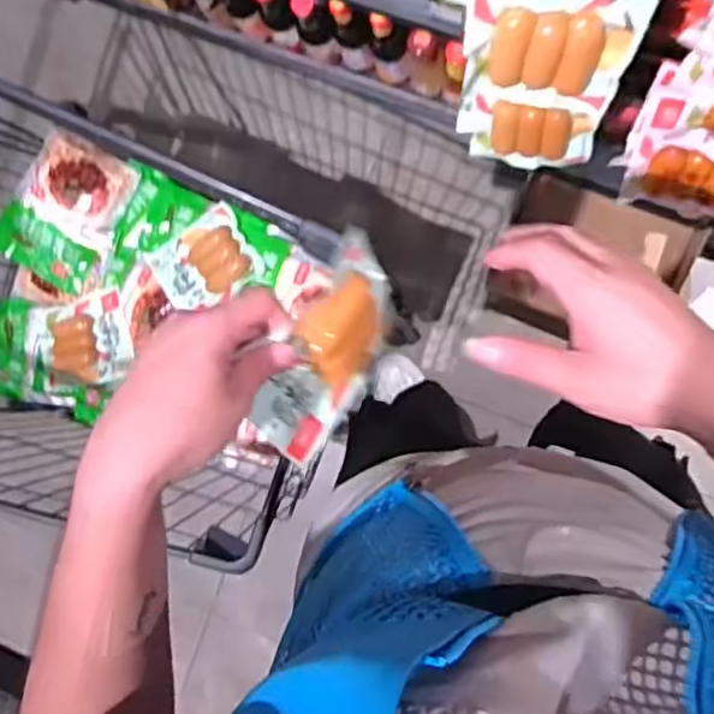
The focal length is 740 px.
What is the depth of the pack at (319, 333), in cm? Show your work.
Opposite edges: (366, 234), (262, 442)
Real size ≈ 17.0 cm
Apparent size = √((366 - 262)² + (442 - 234)²) = 233 px
Depth = focal length × real size / apparent size = 740 × 17.0 / 233 = 54.0 cm
